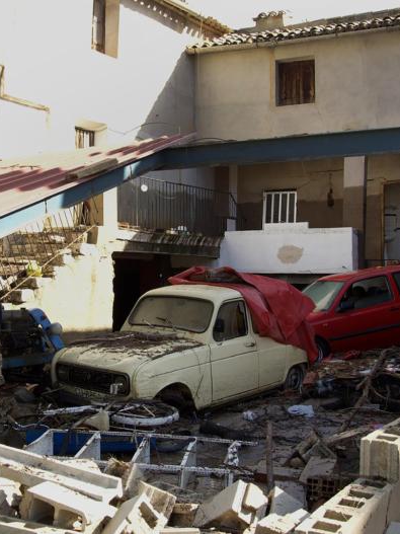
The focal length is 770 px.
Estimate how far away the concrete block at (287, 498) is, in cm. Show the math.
Edge pixels: (269, 506), (305, 506)
Real span ≈ 25.1 cm
Span in the image = 305 - 269 = 36 px
Distance = focal length × real span / span in the image = 770 × 25.1 / 36 = 536.9 cm
